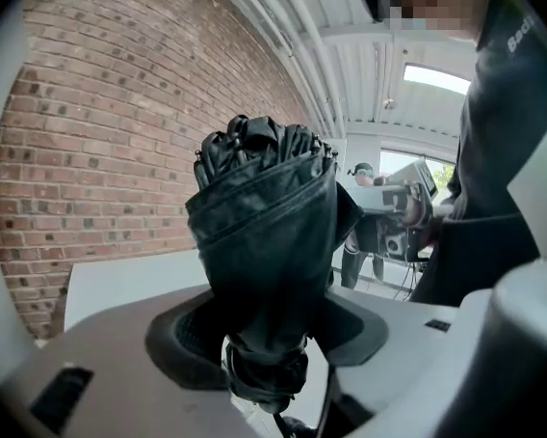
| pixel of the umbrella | (x=263, y=251) |
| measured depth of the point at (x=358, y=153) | 234 centimetres |
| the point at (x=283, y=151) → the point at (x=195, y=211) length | 5 centimetres |
